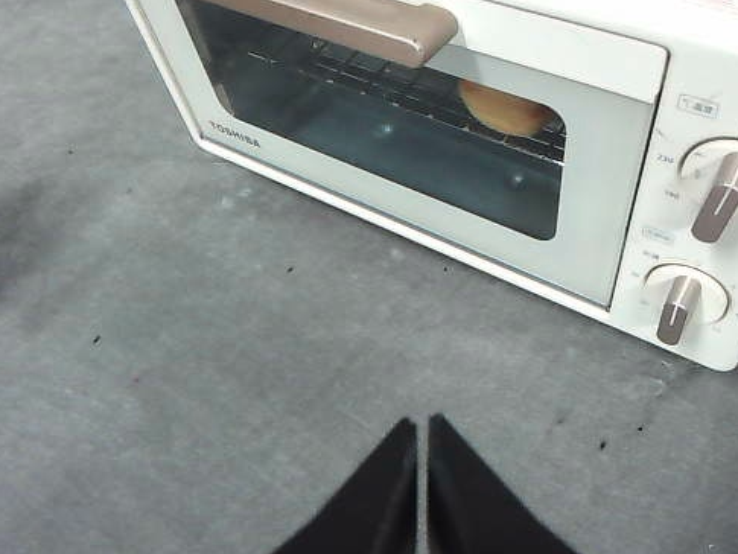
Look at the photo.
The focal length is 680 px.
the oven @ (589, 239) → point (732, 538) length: 15.5 centimeters
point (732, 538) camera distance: 31.3 centimeters
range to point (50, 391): 41.6 centimeters
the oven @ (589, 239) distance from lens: 31.7 centimeters
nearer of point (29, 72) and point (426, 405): point (426, 405)
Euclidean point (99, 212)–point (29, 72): 19.4 centimeters
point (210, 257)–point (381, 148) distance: 13.5 centimeters
